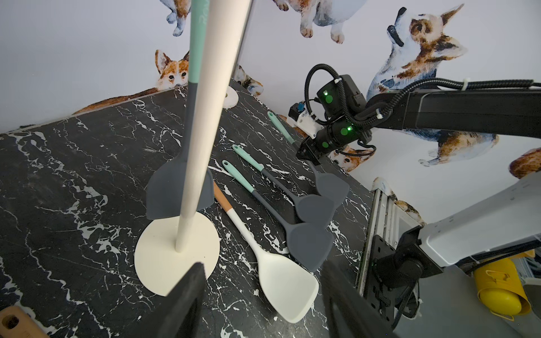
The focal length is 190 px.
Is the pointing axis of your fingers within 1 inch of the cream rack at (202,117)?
no
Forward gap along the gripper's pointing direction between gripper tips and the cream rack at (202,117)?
3 inches
